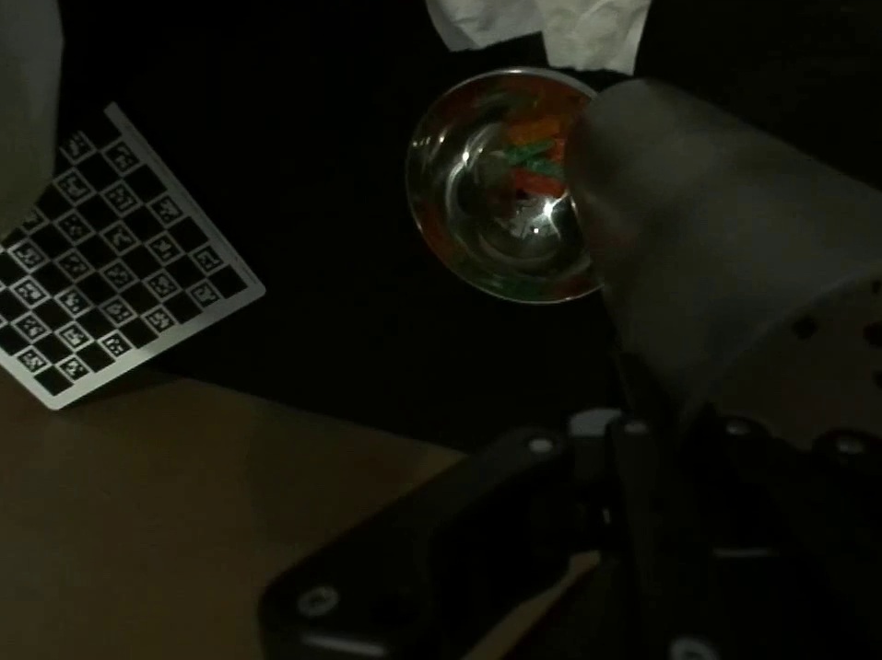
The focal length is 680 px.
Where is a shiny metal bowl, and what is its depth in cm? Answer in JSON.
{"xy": [501, 235], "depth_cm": 35.6}
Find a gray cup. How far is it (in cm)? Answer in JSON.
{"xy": [756, 248], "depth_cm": 13.5}
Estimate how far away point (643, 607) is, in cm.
7.6
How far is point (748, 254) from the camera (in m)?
0.136
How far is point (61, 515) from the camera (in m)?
0.454
